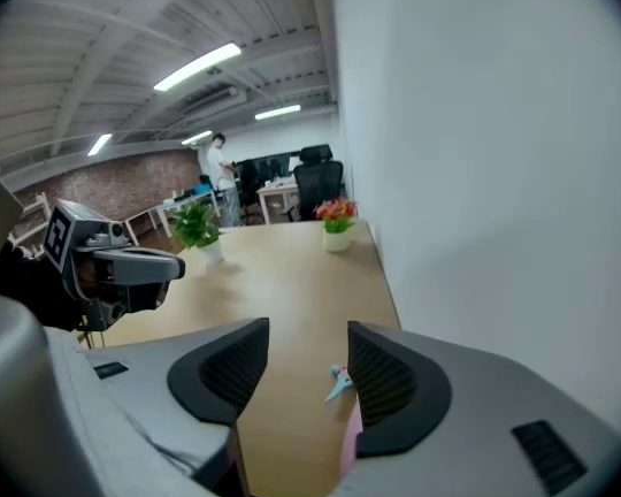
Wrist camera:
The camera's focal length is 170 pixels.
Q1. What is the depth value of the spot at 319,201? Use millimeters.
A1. 2181

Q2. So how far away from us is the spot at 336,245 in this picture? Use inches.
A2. 30.4

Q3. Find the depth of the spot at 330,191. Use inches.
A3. 82.9

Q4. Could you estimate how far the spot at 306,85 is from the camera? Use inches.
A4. 155.5

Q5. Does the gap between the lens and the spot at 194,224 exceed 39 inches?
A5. no

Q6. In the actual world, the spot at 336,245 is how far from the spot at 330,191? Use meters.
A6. 1.513

